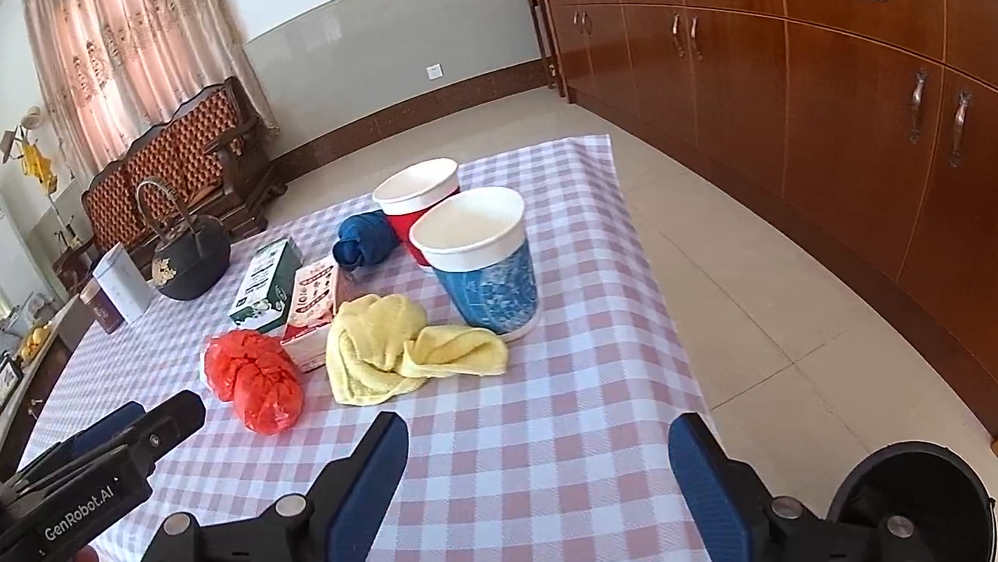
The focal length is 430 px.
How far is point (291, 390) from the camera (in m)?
0.264
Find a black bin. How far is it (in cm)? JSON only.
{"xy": [869, 496], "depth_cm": 37.8}
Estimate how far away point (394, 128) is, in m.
2.431
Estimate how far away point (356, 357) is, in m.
0.250
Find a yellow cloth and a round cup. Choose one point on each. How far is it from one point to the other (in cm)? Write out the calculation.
Yellow cloth: at (382, 347), depth: about 24.9 cm
Round cup: at (475, 242), depth: about 24.4 cm
Offset in the image plane: about 8.5 cm
Depth offset = 24.9 - 24.4 = 0.5 cm
Total distance = sqrt(offset in the image plane^2 + depth offset^2) = sqrt(8.5^2 + 0.5^2) = 8.5 cm
